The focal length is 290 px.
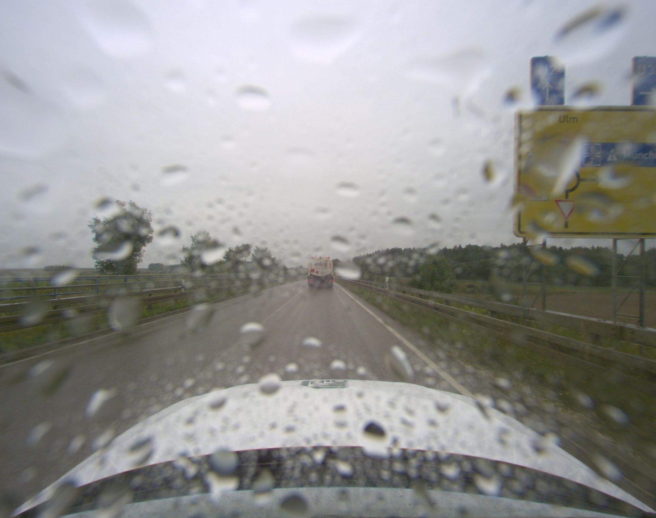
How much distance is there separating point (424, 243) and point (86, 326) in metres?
8.77

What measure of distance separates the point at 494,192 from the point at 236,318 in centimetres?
786

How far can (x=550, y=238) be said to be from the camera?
570 cm

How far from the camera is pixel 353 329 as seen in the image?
7.53 m

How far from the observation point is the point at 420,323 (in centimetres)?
775

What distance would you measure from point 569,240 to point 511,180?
156 cm

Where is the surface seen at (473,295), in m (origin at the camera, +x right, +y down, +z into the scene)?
(2.98, 0.76, 6.03)

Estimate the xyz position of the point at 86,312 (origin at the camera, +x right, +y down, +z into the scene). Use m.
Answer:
(-6.67, 1.47, 7.77)

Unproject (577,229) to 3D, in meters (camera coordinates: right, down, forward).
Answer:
(4.59, -0.52, 5.52)

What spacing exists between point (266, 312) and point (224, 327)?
283 cm

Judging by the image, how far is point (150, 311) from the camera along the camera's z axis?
413 inches

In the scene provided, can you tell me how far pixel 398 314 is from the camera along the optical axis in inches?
382

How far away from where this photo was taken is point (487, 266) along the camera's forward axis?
19.0ft

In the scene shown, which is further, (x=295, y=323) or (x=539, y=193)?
(x=295, y=323)

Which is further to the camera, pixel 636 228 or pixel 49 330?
pixel 49 330

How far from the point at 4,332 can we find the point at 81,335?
4.47 ft

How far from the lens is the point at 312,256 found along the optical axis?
27536 millimetres

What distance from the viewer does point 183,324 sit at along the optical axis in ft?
43.0

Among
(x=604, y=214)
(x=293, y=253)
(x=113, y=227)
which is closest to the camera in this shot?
(x=604, y=214)

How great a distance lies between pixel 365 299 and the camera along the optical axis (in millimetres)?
15784

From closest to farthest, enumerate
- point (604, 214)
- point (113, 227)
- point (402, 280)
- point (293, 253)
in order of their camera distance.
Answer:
1. point (604, 214)
2. point (402, 280)
3. point (113, 227)
4. point (293, 253)

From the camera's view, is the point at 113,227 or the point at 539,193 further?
the point at 113,227

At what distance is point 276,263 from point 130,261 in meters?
52.8
